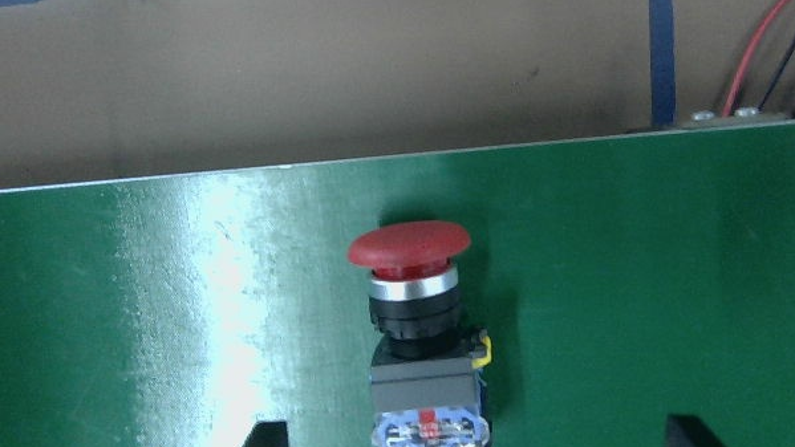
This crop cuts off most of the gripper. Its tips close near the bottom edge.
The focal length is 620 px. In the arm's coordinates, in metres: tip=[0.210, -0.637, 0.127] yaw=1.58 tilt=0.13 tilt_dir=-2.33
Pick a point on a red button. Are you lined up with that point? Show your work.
Red button: at (414, 250)
Going straight down, the gripper lands at: (475, 389)
Error right in the image: about -0.018 m
Error up in the image: about 0.045 m
Image right, in the arm's axes = (cos(yaw), sin(yaw)) = (cos(1.58), sin(1.58)) = (-0.009, 1.000)
Image up, in the arm's axes = (-sin(yaw), cos(yaw)) = (-1.000, -0.009)
Move = error right * image right + error up * image up = -0.018 * (-0.009, 1.000) + 0.045 * (-1.000, -0.009) = (-0.045, -0.018) m
New position = tip + move = (0.210, -0.637) + (-0.045, -0.018) = (0.165, -0.655) m
Length of the move = sqrt((-0.045)^2 + (-0.018)^2) = 0.048 m
Lined up (within 0.02 m)? 0.048 >= 0.02, so no
